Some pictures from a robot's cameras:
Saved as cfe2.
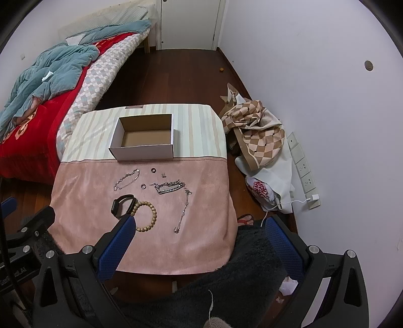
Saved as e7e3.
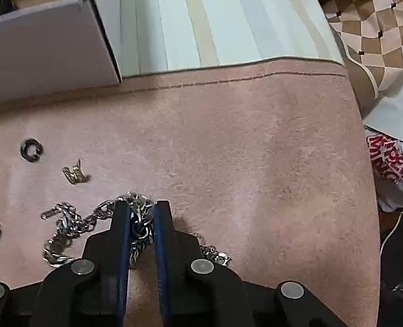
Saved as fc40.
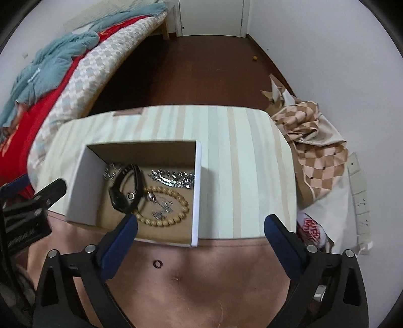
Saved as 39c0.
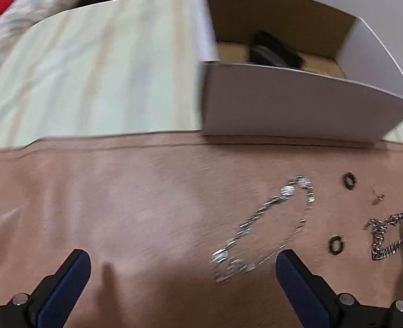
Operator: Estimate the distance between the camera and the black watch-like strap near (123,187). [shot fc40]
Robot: 9.1 inches
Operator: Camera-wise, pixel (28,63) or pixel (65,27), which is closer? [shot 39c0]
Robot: pixel (28,63)
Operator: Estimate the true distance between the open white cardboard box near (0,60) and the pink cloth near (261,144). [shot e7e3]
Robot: 5.8 inches
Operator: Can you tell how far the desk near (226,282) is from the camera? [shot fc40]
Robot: 6.9 inches
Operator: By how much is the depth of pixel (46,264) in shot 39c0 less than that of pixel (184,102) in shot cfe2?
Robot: 43.5 inches
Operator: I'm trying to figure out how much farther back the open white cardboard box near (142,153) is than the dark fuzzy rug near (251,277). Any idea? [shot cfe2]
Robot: 5.9 inches
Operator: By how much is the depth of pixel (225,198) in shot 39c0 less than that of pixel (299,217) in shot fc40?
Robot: 14.7 inches
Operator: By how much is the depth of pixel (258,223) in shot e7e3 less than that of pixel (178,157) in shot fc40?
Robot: 2.8 inches
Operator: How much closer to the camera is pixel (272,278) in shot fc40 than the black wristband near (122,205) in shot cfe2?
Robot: 7.8 inches
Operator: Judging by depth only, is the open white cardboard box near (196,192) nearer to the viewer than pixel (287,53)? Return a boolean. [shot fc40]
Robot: true
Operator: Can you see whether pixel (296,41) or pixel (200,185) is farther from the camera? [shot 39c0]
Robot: pixel (296,41)
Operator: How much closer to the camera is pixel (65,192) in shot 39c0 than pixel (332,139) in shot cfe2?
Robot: 14.1 inches
